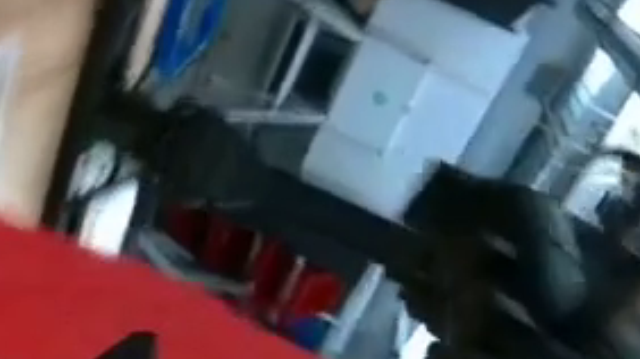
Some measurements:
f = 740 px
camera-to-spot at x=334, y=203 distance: 651 mm
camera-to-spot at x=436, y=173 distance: 356 mm
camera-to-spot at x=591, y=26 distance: 4776 mm
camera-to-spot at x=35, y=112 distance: 569 mm
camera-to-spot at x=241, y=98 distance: 5114 mm
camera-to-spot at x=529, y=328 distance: 252 mm
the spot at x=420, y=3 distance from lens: 4720 mm
